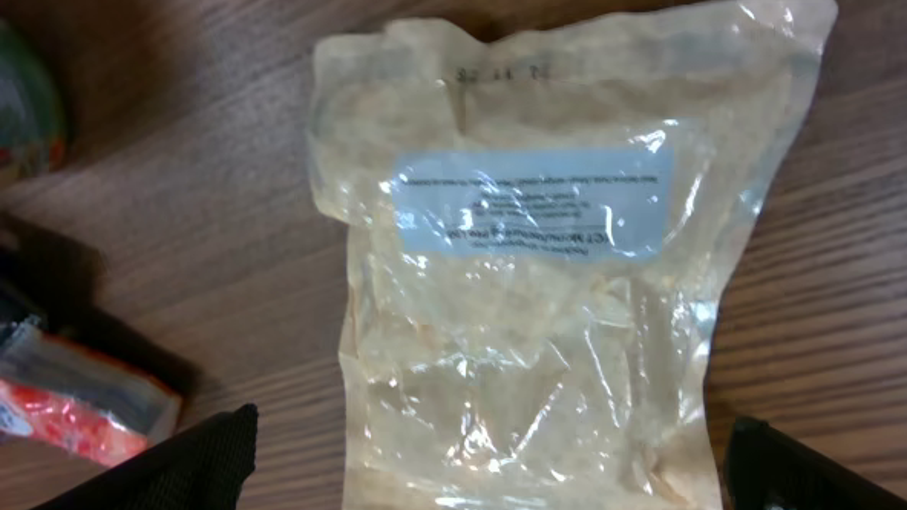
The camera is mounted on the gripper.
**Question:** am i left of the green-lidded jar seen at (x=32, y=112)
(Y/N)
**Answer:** N

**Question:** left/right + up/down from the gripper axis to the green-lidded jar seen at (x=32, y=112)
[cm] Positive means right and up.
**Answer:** -15.8, 4.5

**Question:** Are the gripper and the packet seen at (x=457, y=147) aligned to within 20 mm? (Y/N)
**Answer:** N

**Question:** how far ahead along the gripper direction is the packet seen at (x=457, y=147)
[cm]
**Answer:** 6.5

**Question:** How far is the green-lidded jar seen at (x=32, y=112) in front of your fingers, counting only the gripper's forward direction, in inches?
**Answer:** 4.1

